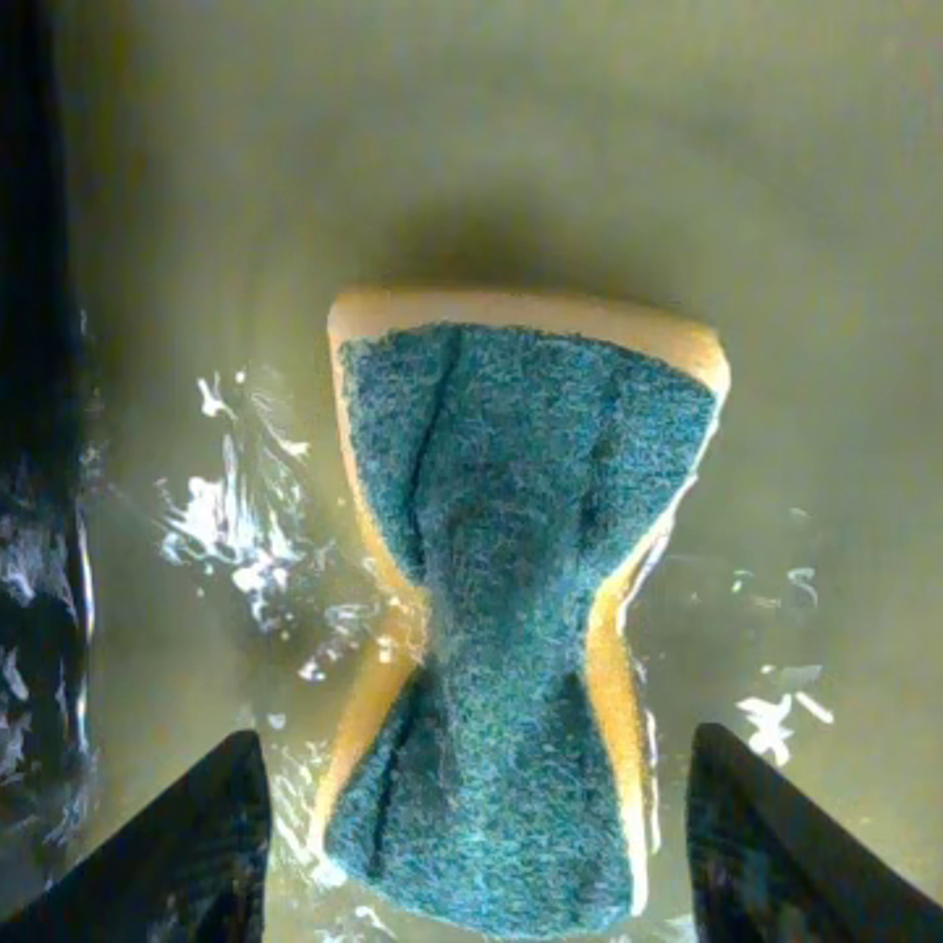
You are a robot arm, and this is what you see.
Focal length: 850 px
Q1. how far to the sponge from the fingertips
Tell me briefly.
A1. roughly 1.8 inches

